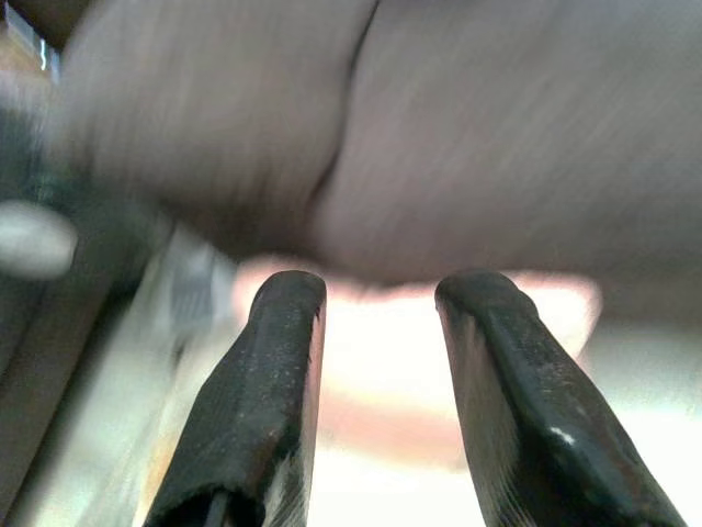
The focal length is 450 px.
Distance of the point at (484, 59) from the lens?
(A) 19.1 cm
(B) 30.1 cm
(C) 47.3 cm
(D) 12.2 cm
C
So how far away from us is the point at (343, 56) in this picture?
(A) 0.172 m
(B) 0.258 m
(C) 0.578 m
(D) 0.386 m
C
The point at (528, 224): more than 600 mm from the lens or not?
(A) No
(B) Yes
A
